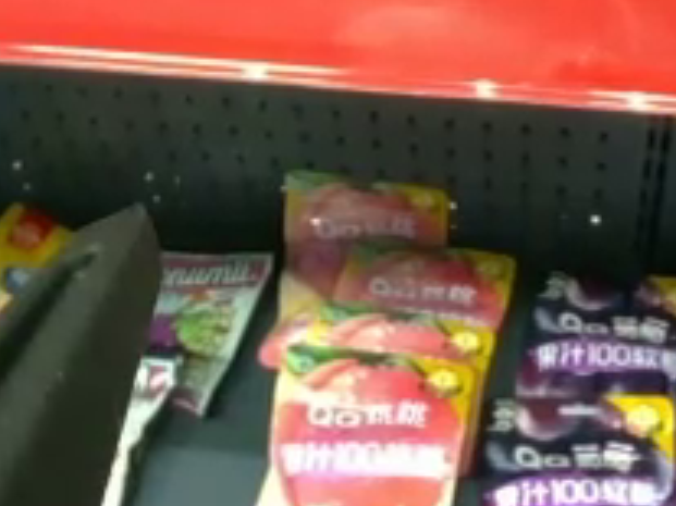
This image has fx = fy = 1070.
Depth comparison between the snack packets seen at (x=373, y=445) and the point at (x=550, y=8): which is farther? -> The snack packets seen at (x=373, y=445) is deeper.
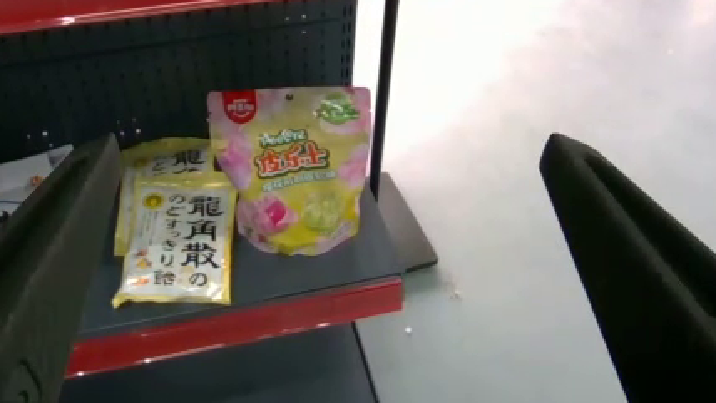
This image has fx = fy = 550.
Depth comparison between the pink-green candy bag seen at (x=291, y=173) and the point at (x=107, y=395): which is farther? -> The point at (x=107, y=395) is deeper.
